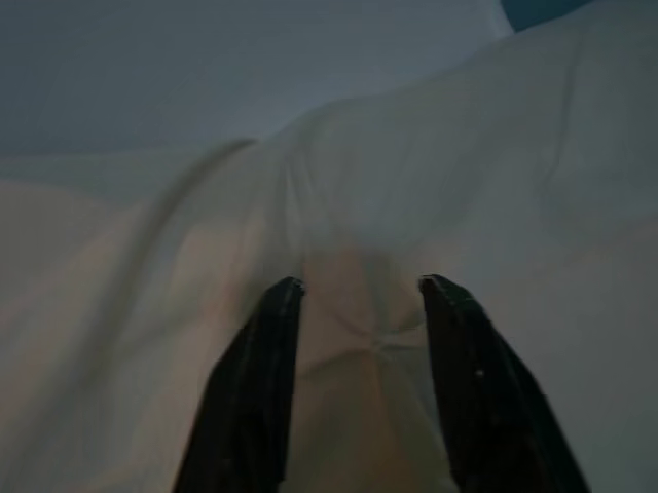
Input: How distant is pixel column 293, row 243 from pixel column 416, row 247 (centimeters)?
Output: About 4.0 centimetres.
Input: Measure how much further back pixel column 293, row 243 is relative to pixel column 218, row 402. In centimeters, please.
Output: Just about 6.3 centimetres.
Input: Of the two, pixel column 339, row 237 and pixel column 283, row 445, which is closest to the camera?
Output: Pixel column 283, row 445 is the nearer one.
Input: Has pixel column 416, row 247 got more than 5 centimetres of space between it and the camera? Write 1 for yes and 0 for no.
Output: 1
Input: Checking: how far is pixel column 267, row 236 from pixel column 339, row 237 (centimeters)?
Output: ~2.3 centimetres
